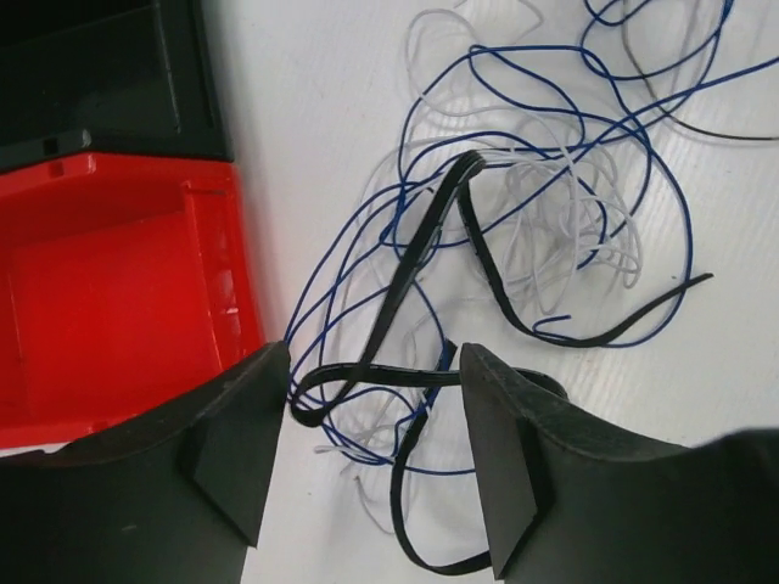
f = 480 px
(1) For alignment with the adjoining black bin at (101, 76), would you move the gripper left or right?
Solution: left
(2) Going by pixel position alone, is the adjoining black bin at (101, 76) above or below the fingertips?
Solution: above
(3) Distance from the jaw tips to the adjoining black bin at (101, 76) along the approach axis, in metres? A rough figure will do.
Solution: 0.20 metres
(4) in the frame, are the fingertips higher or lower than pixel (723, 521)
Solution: higher
